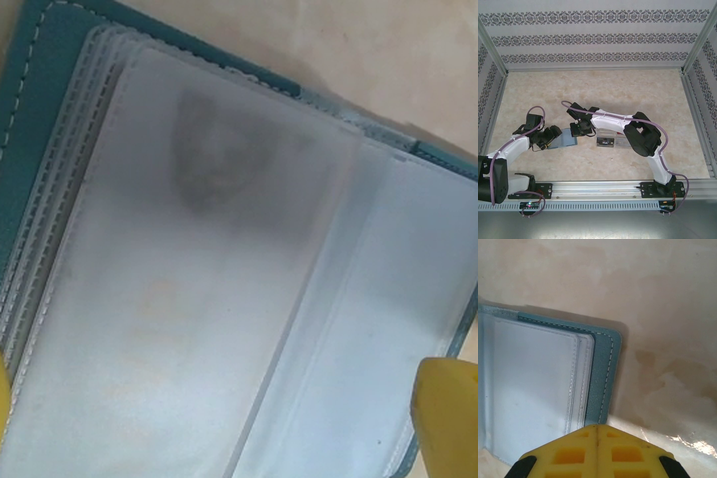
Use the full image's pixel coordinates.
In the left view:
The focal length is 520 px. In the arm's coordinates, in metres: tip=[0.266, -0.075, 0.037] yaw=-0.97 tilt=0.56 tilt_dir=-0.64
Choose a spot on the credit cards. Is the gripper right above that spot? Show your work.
Credit cards: pixel (188, 292)
Where the gripper would land: (166, 332)
Offset right in the image ≈ 0.005 m
Offset up in the image ≈ 0.009 m
Image right, in the arm's axes = (cos(yaw), sin(yaw)) = (cos(-0.97), sin(-0.97)) = (0.565, -0.825)
Image up, in the arm's axes = (-sin(yaw), cos(yaw)) = (0.825, 0.565)
Move = offset right * image right + offset up * image up = 0.005 * (0.565, -0.825) + 0.009 * (0.825, 0.565) = (0.010, 0.001) m
Goal = tip + move = (0.266, -0.075) + (0.010, 0.001) = (0.276, -0.074) m
Length of the move = sqrt(0.010^2 + 0.001^2) = 0.010 m
Lined up (within 0.02 m)? 0.010 < 0.02, so yes
